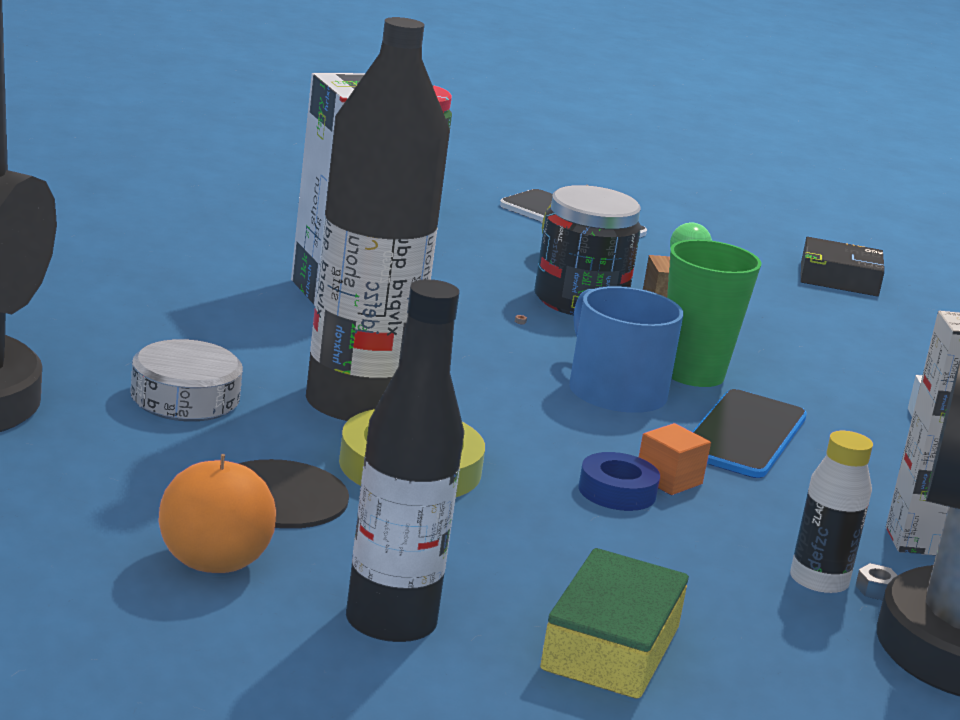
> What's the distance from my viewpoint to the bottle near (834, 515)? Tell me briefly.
The bottle near (834, 515) is at a depth of 134 centimetres.
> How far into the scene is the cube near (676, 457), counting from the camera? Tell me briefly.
The distance between the lens and the cube near (676, 457) is 146 centimetres.
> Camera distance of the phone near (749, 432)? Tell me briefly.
The distance from the camera to the phone near (749, 432) is 158 centimetres.
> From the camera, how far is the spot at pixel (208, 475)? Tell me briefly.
The camera sees the spot at pixel (208, 475) at a depth of 125 centimetres.
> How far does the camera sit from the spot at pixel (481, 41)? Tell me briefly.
The estimated depth of the spot at pixel (481, 41) from the camera is 270 centimetres.
